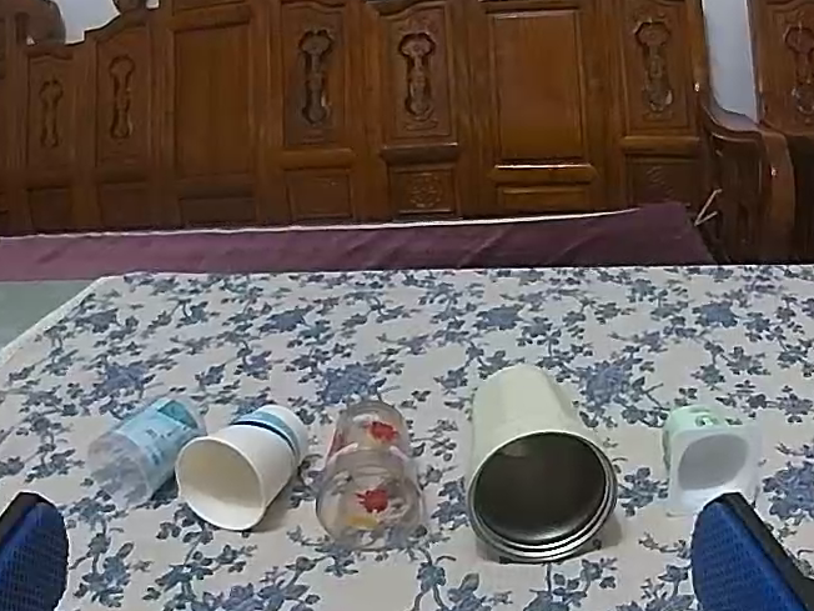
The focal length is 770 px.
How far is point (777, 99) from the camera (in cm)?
139.4
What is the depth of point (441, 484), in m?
0.538
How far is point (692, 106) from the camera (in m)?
1.428
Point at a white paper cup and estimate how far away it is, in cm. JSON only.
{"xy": [234, 470], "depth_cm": 49.7}
